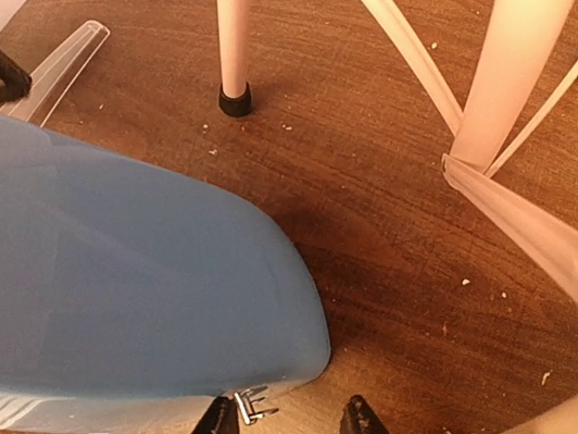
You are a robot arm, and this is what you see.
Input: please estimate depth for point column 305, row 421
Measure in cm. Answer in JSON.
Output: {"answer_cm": 16.1}
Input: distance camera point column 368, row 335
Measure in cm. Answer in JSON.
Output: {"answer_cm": 16.9}
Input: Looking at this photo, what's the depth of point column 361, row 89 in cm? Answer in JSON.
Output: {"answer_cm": 21.3}
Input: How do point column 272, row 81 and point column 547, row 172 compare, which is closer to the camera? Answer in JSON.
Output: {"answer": "point column 547, row 172"}
